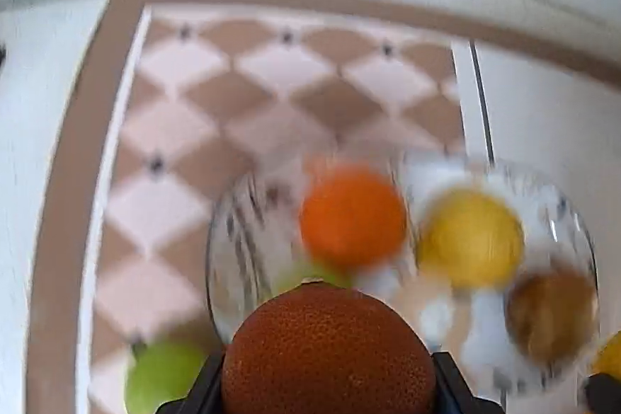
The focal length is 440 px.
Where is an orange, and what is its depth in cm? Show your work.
Location: (352, 218)
Endpoints: (300, 229), (404, 204)
Size in pixels = √((404 - 300)² + (229 - 204)²) = 107 px
True size ≈ 6.1 cm
Distance from the camera = focal length × true size / size in pixels = 440 × 6.1 / 107 = 25.1 cm
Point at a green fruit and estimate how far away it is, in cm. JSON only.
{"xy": [164, 371], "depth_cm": 21.3}
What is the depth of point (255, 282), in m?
0.266
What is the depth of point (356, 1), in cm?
33.7
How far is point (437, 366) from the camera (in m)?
0.109
